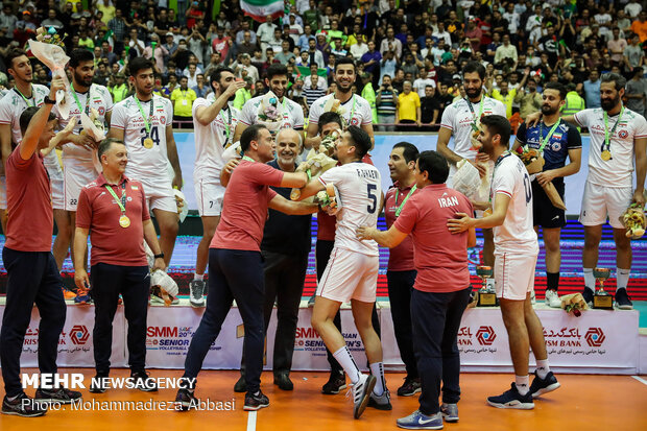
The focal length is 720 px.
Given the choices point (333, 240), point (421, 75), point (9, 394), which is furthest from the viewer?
point (421, 75)

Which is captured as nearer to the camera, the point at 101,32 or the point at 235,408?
the point at 235,408

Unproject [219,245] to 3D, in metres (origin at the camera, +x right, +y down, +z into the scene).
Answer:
(-0.85, 0.25, 5.83)

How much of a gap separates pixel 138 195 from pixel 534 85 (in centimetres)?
1224

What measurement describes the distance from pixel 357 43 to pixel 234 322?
12.9 meters

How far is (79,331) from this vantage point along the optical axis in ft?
23.8

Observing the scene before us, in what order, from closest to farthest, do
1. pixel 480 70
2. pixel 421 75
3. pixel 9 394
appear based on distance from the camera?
1. pixel 9 394
2. pixel 480 70
3. pixel 421 75

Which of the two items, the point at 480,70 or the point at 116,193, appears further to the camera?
the point at 480,70

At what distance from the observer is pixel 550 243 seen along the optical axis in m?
7.64

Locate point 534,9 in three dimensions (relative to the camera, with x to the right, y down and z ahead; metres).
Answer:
(5.95, -5.79, 20.16)

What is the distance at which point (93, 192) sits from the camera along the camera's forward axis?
616cm

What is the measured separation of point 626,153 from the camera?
7785mm

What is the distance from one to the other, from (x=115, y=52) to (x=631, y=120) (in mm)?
14301

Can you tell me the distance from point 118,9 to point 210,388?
50.1 feet

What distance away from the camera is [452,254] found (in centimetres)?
552

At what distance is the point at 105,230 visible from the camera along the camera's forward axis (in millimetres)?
6180

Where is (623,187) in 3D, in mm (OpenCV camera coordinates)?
(3258, -306, 7773)

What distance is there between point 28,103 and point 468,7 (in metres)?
16.0

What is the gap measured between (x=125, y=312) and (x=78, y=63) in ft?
9.21

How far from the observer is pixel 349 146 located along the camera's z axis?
6.06 meters

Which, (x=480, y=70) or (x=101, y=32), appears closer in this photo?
(x=480, y=70)

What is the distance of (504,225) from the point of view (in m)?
6.11

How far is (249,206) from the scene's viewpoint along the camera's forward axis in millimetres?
5855
